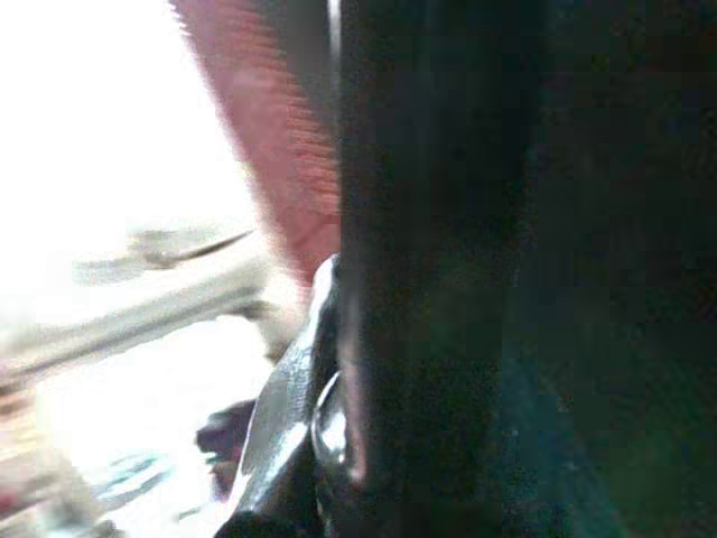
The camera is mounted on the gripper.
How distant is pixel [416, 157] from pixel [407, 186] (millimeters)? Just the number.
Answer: 3
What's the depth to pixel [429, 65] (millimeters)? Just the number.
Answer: 48
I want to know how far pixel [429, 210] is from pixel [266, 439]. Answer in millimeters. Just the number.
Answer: 38
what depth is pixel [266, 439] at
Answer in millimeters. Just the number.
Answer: 61
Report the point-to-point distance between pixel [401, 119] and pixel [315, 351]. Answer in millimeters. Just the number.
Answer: 36
